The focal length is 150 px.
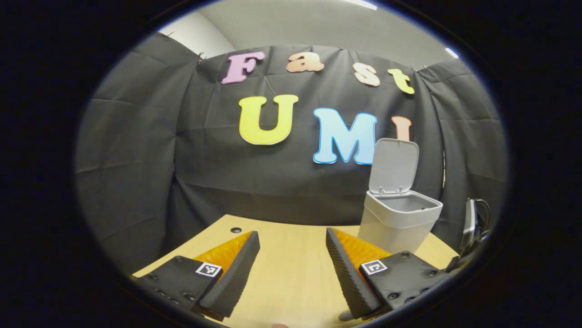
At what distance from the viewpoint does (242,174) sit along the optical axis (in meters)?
0.78

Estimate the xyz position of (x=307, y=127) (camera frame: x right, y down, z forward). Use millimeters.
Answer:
(89, -249, 755)

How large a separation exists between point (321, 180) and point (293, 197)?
185mm

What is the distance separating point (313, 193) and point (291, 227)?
9.71 inches

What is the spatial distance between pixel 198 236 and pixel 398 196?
2.961ft

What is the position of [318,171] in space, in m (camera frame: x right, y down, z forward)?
(0.145, 0.021, 0.759)

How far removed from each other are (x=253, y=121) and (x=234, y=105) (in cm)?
19.7

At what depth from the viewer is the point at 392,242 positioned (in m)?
0.27

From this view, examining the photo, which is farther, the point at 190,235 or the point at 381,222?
the point at 190,235

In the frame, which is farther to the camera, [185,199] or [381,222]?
[185,199]

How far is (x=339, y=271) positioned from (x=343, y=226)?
79.6cm

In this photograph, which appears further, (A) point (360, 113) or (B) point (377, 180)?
(A) point (360, 113)

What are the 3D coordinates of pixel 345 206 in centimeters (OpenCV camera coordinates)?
(30.9, 24.2, 75.7)

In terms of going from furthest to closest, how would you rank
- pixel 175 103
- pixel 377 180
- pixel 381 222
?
pixel 175 103 > pixel 377 180 > pixel 381 222

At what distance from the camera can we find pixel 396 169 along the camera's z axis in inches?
17.57

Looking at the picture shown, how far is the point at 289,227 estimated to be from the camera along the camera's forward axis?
28.95 inches

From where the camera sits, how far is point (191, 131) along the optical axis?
779 mm

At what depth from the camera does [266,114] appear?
76.0 cm

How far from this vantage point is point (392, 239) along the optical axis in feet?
0.89

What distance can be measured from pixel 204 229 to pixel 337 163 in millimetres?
1027

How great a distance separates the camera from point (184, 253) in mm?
381

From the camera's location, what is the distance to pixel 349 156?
751mm

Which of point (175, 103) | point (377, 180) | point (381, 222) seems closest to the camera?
point (381, 222)
